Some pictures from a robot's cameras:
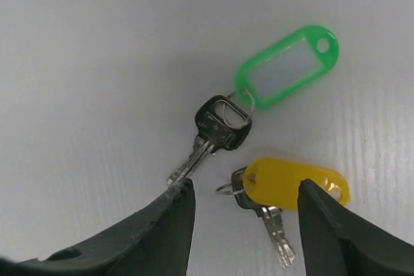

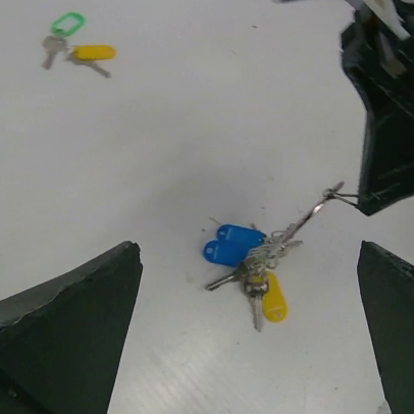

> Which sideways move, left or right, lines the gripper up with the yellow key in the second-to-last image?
Right.
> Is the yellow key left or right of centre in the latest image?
Right.
